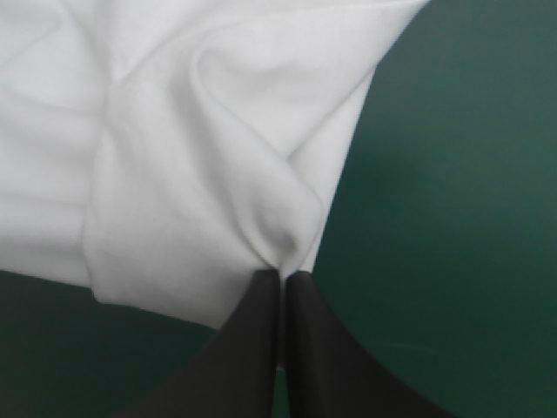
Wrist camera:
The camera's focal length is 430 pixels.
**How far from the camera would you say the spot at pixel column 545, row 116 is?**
16.1 cm

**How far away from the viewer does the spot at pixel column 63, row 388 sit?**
20.6 cm

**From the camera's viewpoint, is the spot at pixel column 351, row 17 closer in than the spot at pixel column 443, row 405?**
yes

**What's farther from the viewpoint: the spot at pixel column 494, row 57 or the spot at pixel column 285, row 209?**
the spot at pixel column 494, row 57

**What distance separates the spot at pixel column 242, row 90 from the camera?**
13.9 cm

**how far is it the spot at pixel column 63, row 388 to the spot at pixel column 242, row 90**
17.0 cm

